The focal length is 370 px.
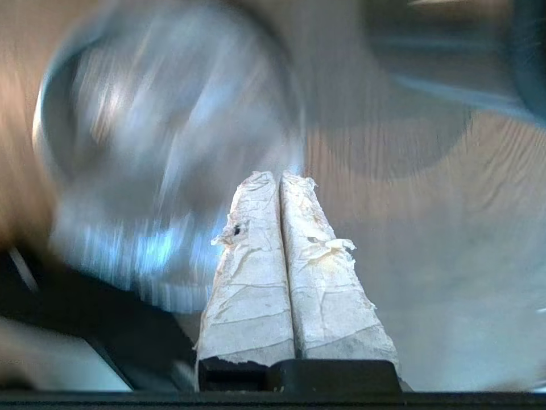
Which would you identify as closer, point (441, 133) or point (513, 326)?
point (441, 133)

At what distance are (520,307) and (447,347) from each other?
0.518 feet

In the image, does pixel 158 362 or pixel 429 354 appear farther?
pixel 429 354

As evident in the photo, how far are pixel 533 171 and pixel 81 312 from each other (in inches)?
29.27

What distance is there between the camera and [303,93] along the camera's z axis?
553mm

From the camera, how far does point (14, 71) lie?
511 mm

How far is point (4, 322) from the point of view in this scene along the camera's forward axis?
442 millimetres

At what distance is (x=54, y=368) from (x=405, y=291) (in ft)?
1.952

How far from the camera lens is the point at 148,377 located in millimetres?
518

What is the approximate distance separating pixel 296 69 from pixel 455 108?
0.249 meters

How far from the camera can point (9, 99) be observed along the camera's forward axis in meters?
0.526

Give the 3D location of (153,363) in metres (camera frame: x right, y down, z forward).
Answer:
(-0.183, 0.241, 0.545)

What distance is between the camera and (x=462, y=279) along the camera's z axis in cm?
71.3

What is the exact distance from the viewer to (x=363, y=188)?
0.623 m

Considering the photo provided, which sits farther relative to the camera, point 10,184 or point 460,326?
point 460,326

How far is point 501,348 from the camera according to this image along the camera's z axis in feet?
2.572

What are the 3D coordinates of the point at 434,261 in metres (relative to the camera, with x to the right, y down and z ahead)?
(0.291, 0.102, 0.693)
